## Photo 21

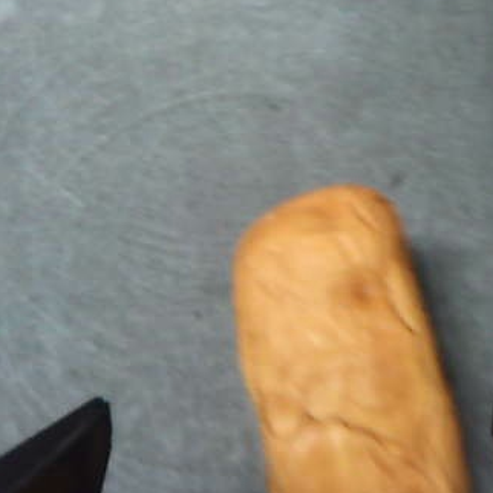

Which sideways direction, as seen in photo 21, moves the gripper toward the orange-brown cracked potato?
right
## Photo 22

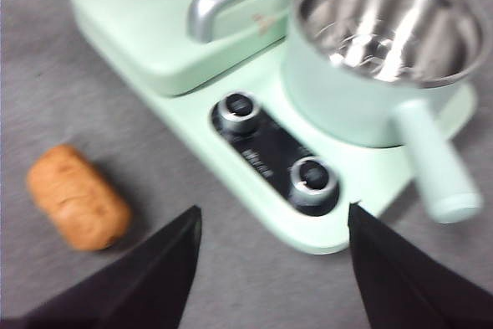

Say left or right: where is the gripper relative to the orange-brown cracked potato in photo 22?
right
